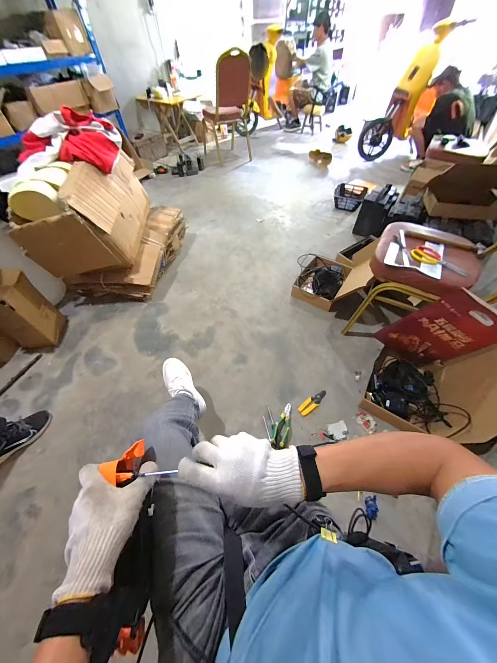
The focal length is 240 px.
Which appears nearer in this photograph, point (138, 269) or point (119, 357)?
point (119, 357)

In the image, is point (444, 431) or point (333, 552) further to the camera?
point (444, 431)

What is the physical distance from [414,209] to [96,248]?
2029 millimetres

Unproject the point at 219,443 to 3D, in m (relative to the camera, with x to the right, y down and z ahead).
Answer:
(-0.043, 0.165, 0.347)

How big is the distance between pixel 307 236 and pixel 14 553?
2345mm

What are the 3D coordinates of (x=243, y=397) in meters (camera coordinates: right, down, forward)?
(-0.024, 0.314, 1.122)

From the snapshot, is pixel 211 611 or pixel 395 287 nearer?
pixel 211 611

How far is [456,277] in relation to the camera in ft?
3.10

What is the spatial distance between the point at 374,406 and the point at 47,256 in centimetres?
174.6

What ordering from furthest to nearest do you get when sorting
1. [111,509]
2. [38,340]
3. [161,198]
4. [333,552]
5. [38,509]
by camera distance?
1. [161,198]
2. [38,340]
3. [38,509]
4. [333,552]
5. [111,509]

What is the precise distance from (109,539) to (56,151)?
161.0cm

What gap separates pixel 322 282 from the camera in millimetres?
1542

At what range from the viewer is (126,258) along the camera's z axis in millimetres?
1354

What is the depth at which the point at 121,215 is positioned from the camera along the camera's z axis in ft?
4.21

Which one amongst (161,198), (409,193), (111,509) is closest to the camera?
(111,509)

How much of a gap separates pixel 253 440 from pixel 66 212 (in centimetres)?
126.2

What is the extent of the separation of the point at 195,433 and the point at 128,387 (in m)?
0.78

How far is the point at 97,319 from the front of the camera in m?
1.44

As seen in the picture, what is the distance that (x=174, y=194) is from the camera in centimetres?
238.3

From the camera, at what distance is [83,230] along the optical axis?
1.11 meters

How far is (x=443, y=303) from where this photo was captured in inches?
36.13

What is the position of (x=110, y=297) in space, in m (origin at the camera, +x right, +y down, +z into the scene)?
(-0.863, -0.213, 1.475)

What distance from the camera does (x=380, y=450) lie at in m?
0.33
